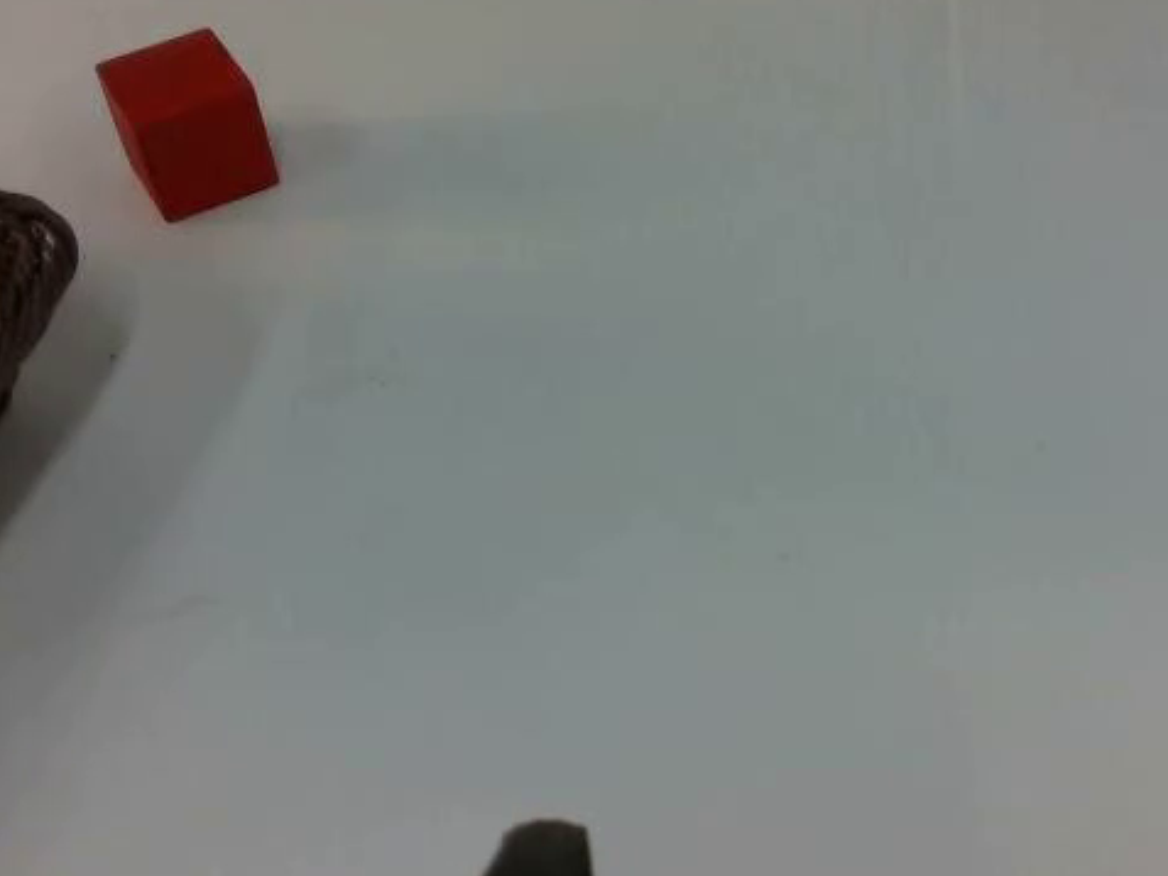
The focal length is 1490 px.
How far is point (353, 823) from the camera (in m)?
0.430
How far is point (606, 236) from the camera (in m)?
0.597
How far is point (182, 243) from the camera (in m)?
0.601
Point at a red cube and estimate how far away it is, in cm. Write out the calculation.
Position in the image: (184, 118)
Edges: (161, 42), (219, 203)
Span in pixels = sqrt((219 - 161)^2 + (203 - 42)^2) = 171 px
True span ≈ 6.6 cm
Distance from the camera = focal length * true span / span in pixels = 1490 * 6.6 / 171 = 57.5 cm
